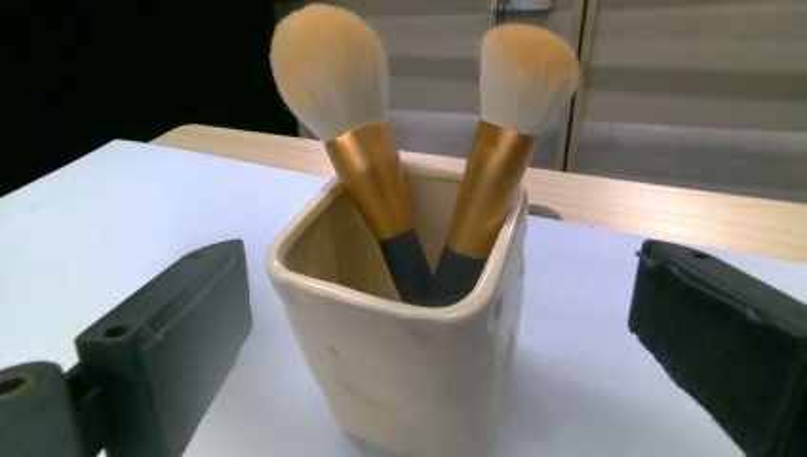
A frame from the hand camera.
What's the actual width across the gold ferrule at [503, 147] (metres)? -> Roughly 0.018 m
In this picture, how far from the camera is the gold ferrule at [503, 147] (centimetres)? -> Roughly 13.4 cm
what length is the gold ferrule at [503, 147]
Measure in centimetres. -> Roughly 4.6 cm
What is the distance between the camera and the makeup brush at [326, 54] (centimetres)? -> Roughly 14.7 cm
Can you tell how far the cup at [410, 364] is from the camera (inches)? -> Roughly 5.2 in
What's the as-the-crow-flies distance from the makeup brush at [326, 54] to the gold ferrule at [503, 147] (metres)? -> Roughly 0.071 m
